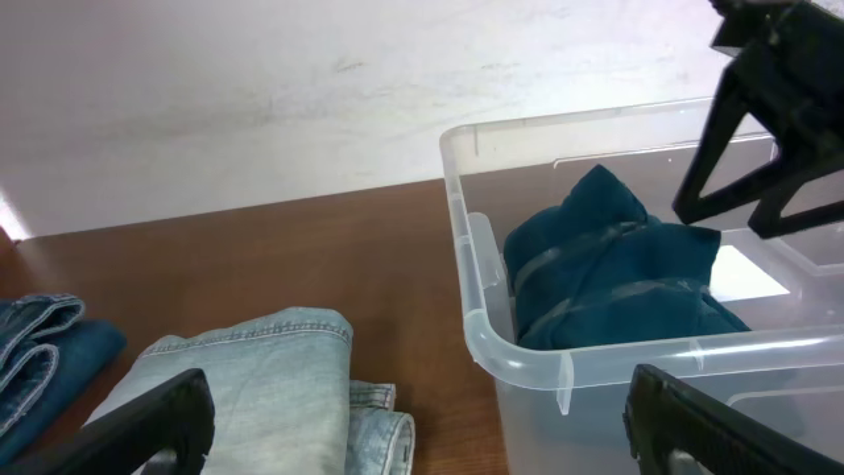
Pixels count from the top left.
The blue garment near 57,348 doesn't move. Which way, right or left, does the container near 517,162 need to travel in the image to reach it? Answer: left
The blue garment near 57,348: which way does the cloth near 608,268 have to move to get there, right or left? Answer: left
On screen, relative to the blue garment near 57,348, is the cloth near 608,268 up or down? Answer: up
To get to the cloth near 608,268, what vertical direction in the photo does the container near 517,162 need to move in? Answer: down
